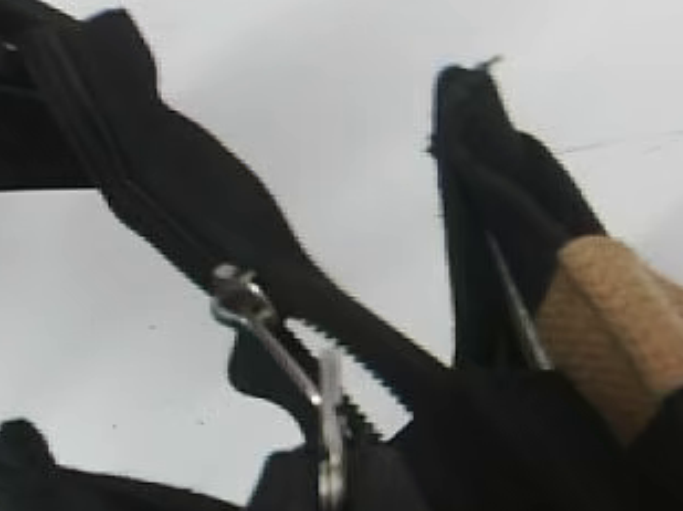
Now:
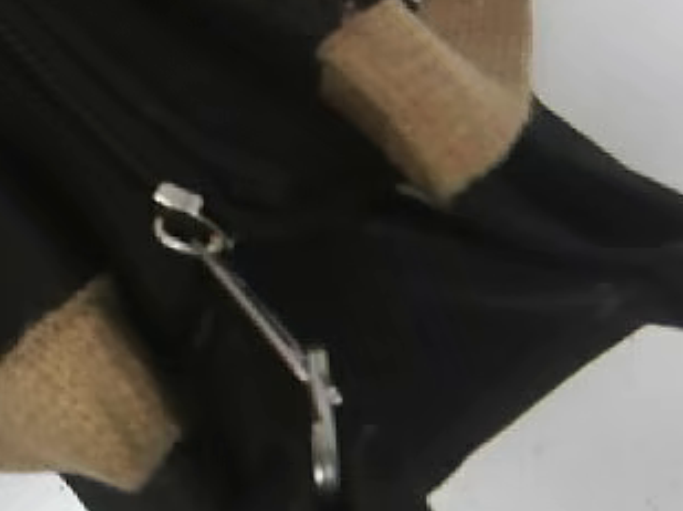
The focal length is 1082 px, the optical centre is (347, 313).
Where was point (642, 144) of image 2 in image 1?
out of view
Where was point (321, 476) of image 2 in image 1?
on the gripper
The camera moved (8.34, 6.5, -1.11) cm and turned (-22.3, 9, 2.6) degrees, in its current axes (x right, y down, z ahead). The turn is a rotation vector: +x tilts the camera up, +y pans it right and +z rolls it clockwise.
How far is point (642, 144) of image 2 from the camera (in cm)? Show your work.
In image 1: out of view, so can't triangulate
Depth ≈ 31.7 cm
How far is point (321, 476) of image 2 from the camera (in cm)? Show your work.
In image 1: it moves with the camera, so can't triangulate
Depth ≈ 11.0 cm
